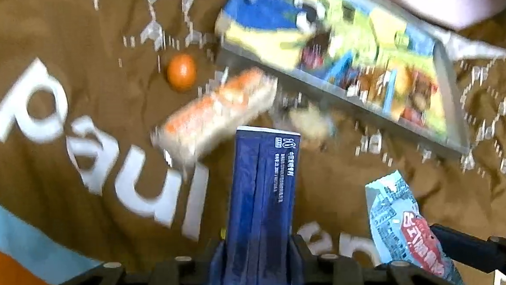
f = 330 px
[request] What's the z-distance of the dark blue packet from the camera?
[reply] roughly 15cm
[request] I need to know which of the brown printed cloth and the small orange ball is farther from the camera.
[reply] the small orange ball
[request] If you measured from the camera, would the colourful tray or the orange-and-white snack bar be closer?
[reply] the orange-and-white snack bar
[request] How wide is the small orange ball, for grasping purposes?
[reply] roughly 3cm
